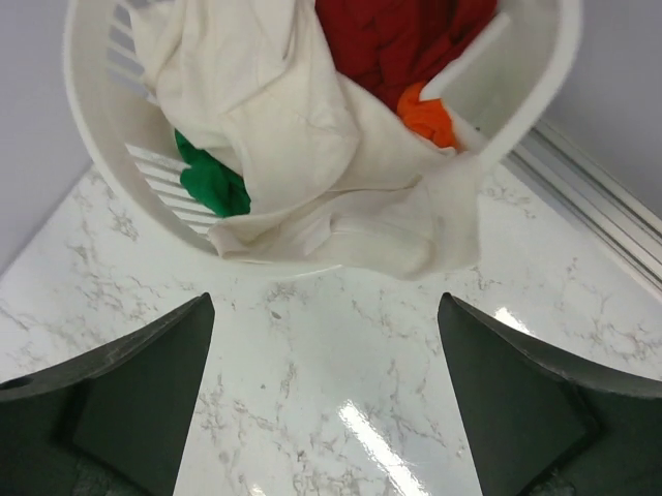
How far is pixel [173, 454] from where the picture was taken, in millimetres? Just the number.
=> 112
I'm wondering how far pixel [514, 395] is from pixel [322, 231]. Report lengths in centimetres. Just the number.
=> 17.5
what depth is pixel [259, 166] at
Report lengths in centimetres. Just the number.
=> 37.4
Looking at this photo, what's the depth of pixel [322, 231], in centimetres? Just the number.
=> 25.3
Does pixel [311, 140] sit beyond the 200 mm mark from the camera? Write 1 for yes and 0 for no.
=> 1
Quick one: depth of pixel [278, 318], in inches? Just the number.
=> 17.6
